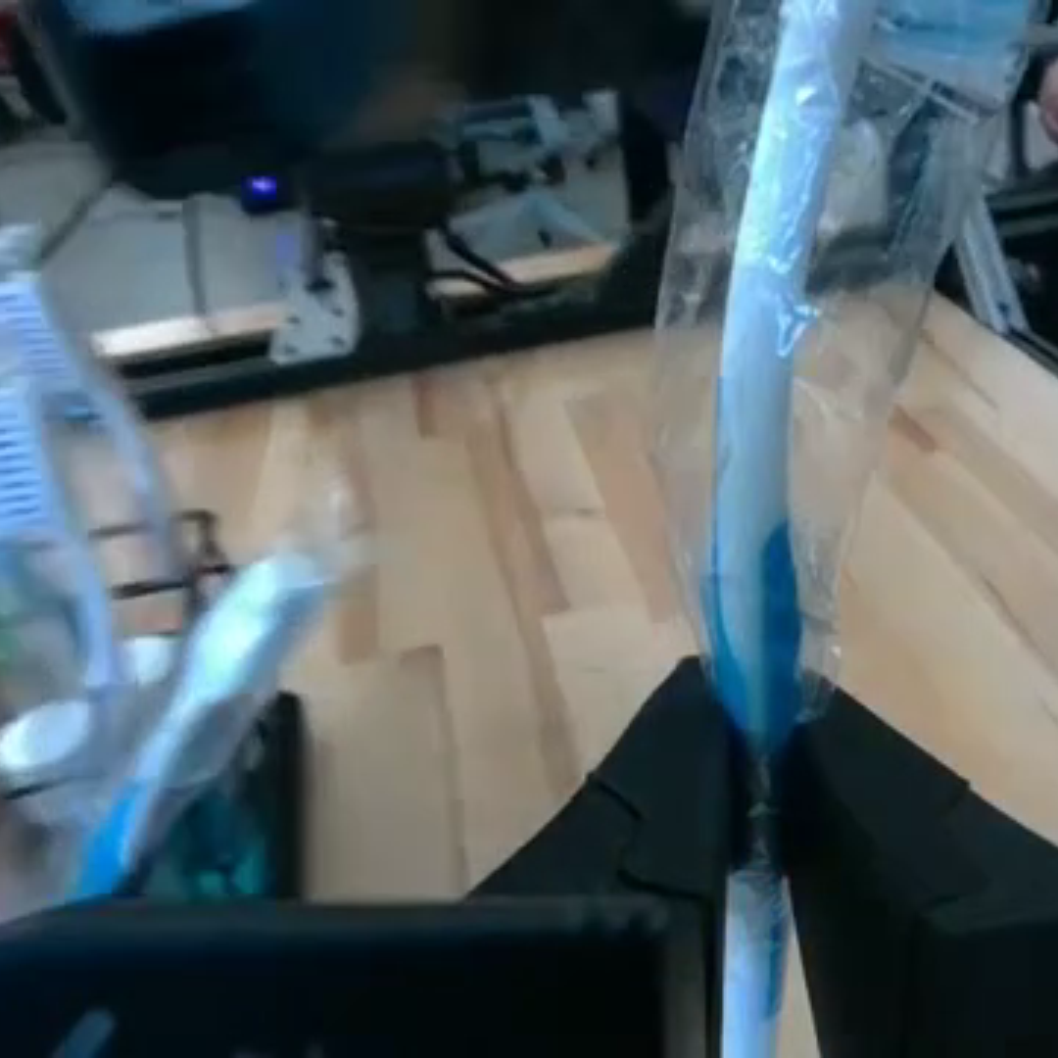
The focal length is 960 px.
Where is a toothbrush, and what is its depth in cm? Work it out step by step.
Location: (257, 621)
Edges: (165, 710), (233, 751)
Size in the image = √((233 - 165)² + (751 - 710)²) = 79 px
Physical size ≈ 1.4 cm
Distance from the camera = focal length · physical size / size in the image = 960 · 1.4 / 79 = 17.0 cm
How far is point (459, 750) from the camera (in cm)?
33.5
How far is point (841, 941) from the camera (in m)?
0.074
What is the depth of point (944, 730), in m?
0.326
